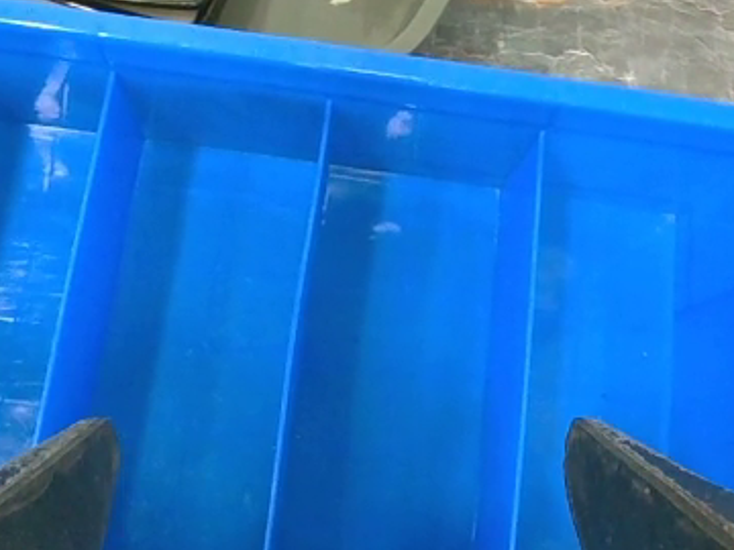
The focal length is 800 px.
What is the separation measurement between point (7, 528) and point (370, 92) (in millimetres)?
224

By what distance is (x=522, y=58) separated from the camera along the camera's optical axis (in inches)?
15.33

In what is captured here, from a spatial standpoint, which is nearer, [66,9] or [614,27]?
[66,9]

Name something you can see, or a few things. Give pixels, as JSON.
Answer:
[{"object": "blue divided bin", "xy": [312, 326]}]

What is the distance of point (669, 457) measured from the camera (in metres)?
0.338

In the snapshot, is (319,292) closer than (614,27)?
Yes

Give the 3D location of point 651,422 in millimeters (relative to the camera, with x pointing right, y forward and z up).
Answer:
(122, 340, -64)

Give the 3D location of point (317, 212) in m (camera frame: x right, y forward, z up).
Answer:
(-0.019, 0.299, 0.023)

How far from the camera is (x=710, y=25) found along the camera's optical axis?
40.4 cm

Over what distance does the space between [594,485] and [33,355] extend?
10.29 inches

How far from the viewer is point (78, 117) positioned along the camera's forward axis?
34.2cm

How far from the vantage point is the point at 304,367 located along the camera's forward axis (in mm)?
333

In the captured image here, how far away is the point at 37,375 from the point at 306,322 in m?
0.113

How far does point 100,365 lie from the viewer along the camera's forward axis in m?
0.324

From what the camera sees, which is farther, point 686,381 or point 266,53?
point 686,381

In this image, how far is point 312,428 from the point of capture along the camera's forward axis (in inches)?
12.82

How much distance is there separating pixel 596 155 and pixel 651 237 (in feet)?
0.204

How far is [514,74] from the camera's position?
28.9 cm
